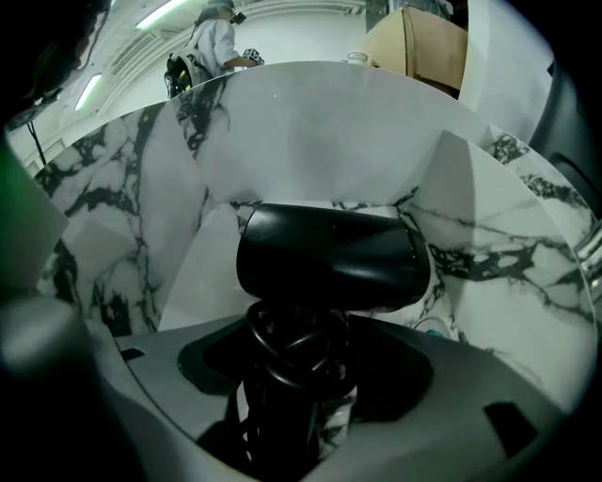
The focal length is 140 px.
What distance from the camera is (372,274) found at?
0.080 metres

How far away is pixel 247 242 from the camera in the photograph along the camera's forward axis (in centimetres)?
8.4
